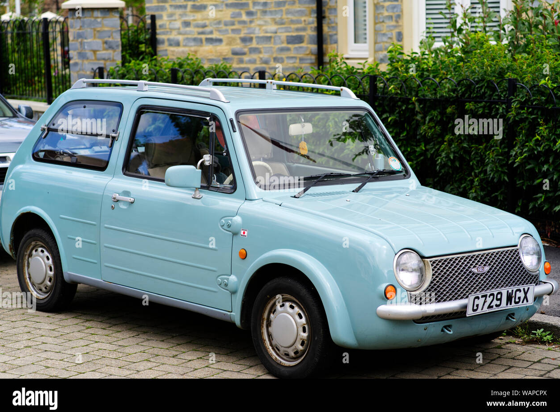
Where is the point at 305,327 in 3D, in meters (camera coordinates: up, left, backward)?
(-0.76, -0.16, -5.03)

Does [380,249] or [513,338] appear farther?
[513,338]

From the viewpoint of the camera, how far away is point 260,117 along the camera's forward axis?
5758 mm

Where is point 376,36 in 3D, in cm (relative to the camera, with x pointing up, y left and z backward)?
(323, -185, -1524)

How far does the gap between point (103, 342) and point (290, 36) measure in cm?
1233

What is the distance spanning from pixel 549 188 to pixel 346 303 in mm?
4349

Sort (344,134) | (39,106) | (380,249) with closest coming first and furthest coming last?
(380,249) < (344,134) < (39,106)

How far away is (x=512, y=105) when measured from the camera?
27.6 ft

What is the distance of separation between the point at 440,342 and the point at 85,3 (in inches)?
474

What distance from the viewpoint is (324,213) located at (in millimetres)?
5082

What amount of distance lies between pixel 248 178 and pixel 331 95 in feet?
4.64

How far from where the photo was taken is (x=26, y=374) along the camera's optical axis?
5328 millimetres

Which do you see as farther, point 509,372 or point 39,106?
point 39,106

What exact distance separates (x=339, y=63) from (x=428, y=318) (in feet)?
22.9

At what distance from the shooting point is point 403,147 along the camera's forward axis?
31.7 feet

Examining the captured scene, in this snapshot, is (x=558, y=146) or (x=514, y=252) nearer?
(x=514, y=252)

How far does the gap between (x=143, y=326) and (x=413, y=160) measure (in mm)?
4350

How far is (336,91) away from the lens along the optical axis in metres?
10.7

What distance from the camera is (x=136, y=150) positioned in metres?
6.17

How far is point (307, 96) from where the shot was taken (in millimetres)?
6316

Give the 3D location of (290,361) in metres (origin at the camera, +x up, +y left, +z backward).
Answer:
(-1.00, -0.07, -5.14)

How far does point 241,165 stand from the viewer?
546 centimetres

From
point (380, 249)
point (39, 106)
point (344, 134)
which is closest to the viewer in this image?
point (380, 249)
